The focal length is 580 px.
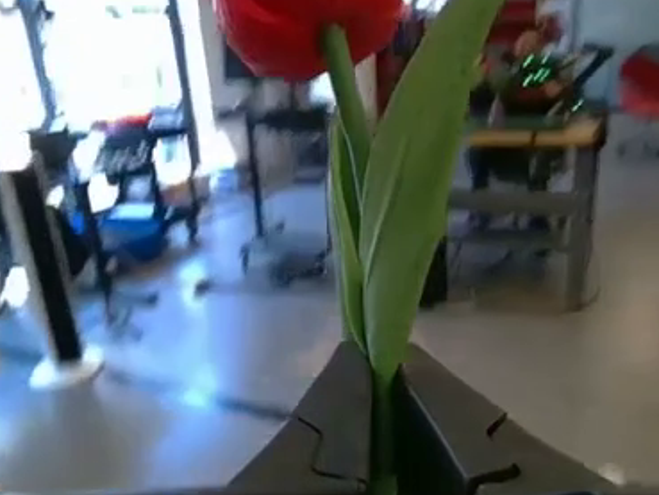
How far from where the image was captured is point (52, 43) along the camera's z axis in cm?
424.7

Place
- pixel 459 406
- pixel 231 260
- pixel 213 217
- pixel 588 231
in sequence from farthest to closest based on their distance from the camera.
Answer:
pixel 213 217 → pixel 231 260 → pixel 588 231 → pixel 459 406

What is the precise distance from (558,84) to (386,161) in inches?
135.87

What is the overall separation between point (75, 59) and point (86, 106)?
1.114ft

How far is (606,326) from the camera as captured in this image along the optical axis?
9.269ft

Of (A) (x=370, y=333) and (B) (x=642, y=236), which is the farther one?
(B) (x=642, y=236)

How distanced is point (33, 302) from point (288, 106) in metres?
1.811

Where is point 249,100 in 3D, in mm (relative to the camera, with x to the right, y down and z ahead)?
(-499, -910, 3657)

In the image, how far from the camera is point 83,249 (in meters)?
3.486

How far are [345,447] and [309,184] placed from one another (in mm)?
5286

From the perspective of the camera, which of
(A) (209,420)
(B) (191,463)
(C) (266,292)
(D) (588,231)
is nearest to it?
(B) (191,463)

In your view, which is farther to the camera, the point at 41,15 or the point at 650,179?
the point at 650,179

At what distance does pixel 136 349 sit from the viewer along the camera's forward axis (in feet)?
9.359

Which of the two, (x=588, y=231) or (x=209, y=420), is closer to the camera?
(x=209, y=420)

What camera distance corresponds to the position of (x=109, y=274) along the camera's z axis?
3.854 metres

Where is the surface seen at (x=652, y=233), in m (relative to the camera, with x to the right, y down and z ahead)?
(2.326, -0.101, 4.119)

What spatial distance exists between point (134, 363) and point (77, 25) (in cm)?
289.0

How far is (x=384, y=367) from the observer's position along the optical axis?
9.1 cm

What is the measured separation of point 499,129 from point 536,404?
136.5 centimetres

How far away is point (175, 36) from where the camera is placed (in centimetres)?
491.2

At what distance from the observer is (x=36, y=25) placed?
13.610 feet

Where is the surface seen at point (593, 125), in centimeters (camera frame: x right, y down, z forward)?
(128.4, -58.7, 280.5)

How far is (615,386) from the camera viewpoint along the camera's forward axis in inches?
90.81
